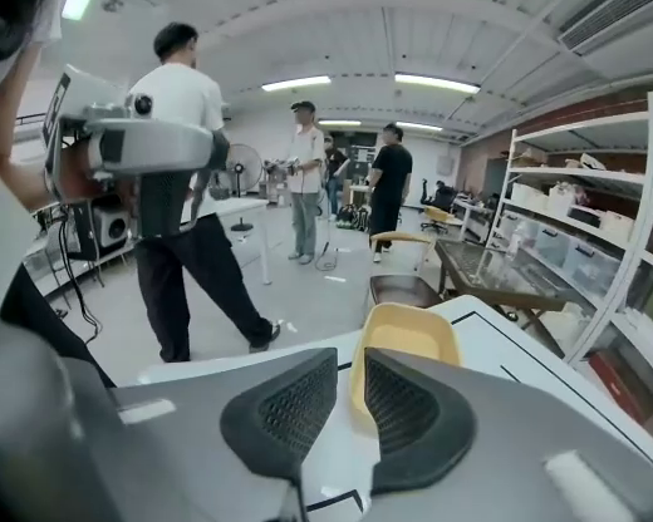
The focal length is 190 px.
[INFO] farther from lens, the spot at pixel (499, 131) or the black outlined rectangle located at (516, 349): the spot at pixel (499, 131)
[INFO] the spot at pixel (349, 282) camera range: 1.91 m
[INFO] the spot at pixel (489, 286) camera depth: 0.64 m
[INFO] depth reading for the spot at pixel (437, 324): 0.25 m
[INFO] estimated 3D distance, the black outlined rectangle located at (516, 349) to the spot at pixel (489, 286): 0.55 m
